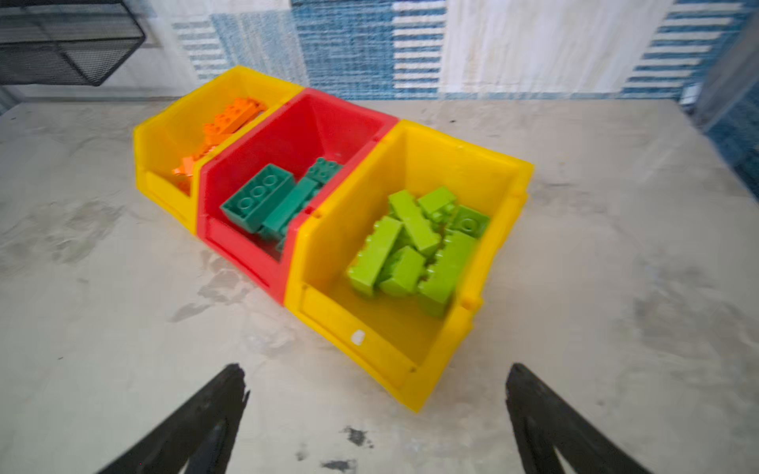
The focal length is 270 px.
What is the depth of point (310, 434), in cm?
18.8
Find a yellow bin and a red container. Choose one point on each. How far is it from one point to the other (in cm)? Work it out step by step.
Yellow bin: pixel (488, 185), depth ≈ 22.5 cm
Red container: pixel (317, 125), depth ≈ 31.4 cm
Difference in the image plane ≈ 18.2 cm
Depth difference = 31.4 - 22.5 = 8.9 cm
Distance = √(difference in the image plane² + depth difference²) = √(18.2² + 8.9²) = 20.3 cm
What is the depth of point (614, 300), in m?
0.22
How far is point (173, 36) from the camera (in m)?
0.42
